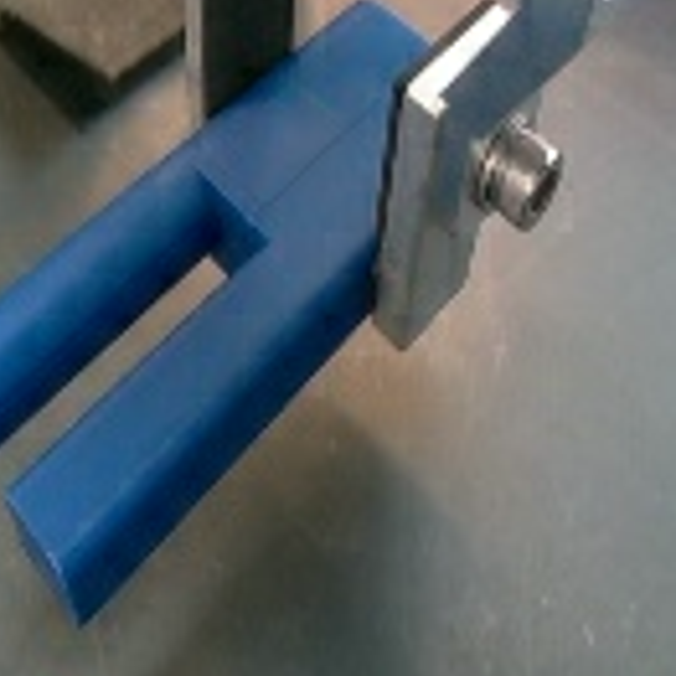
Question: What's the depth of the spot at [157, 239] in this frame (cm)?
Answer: Roughly 12.8 centimetres from the viewpoint.

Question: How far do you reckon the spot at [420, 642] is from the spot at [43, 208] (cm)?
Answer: 12.7 centimetres

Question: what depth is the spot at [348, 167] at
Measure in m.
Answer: Close to 0.135 metres.

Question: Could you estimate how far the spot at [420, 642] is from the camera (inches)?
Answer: The camera is 6.2 inches from the spot at [420, 642].

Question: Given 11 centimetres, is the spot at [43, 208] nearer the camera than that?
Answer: No.

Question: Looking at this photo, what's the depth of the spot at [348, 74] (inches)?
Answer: Approximately 5.7 inches.

